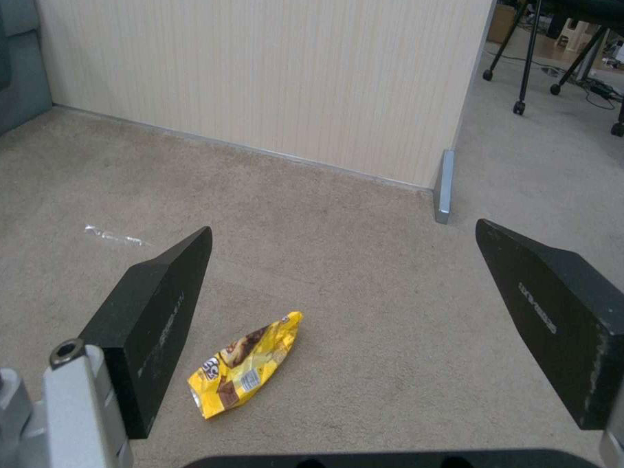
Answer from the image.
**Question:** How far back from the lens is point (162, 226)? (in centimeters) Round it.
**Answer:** 78

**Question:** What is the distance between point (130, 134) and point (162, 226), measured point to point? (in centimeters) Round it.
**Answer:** 41

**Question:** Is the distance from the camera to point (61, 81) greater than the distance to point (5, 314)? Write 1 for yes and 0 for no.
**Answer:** 1

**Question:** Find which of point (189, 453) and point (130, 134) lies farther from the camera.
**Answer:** point (130, 134)

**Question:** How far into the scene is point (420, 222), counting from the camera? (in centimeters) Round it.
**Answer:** 93

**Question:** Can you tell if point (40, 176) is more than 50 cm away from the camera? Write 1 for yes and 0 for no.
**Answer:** 1

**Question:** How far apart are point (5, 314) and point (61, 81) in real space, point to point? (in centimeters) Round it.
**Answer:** 75

